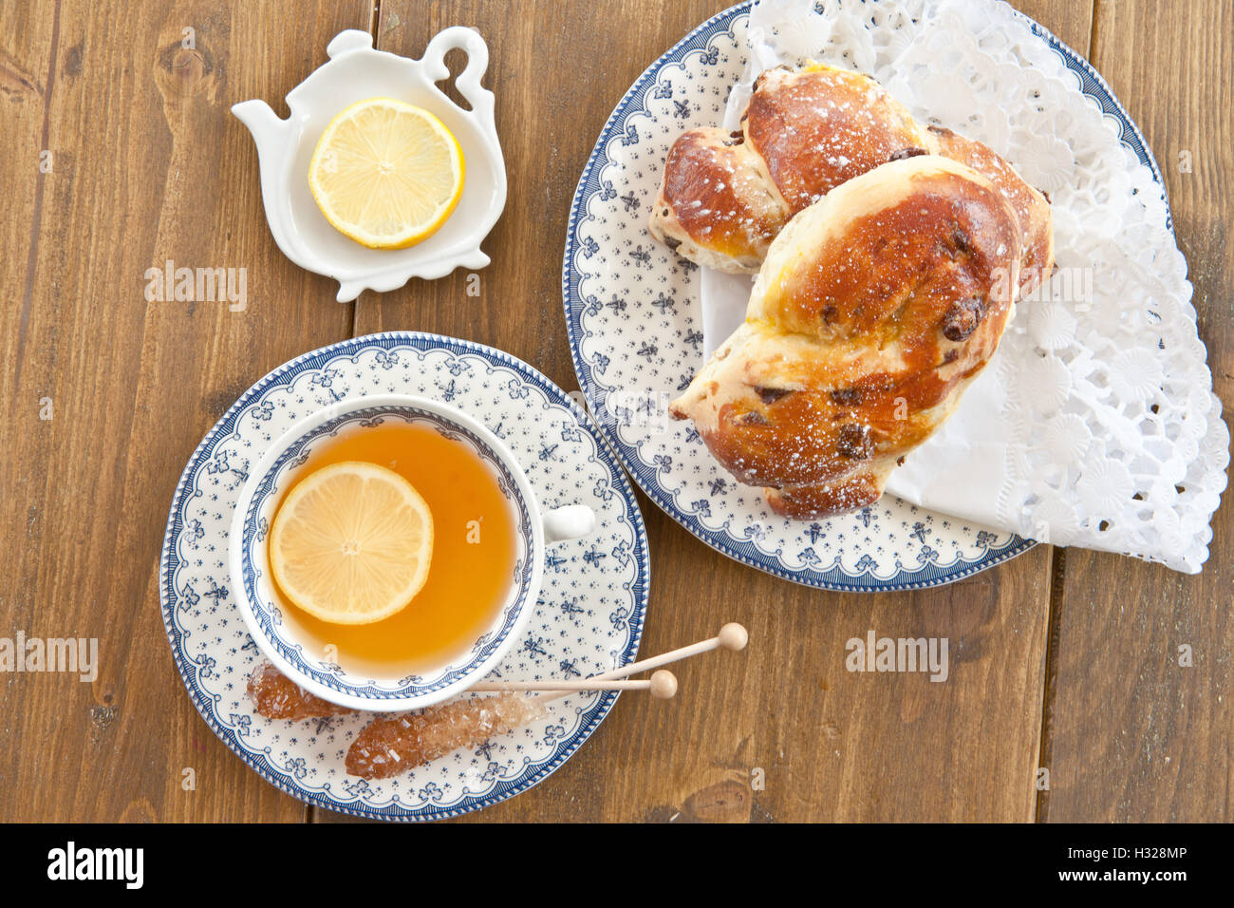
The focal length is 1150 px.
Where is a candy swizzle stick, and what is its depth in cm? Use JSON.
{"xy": [492, 717], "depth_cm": 37.1}
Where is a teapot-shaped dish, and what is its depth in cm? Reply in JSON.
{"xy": [344, 93], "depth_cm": 39.7}
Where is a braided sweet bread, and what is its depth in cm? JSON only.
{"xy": [810, 164], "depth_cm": 34.7}
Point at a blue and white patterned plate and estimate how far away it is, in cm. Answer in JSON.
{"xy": [548, 644], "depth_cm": 37.7}
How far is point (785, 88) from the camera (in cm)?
35.4
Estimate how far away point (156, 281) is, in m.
0.398
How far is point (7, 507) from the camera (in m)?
0.394
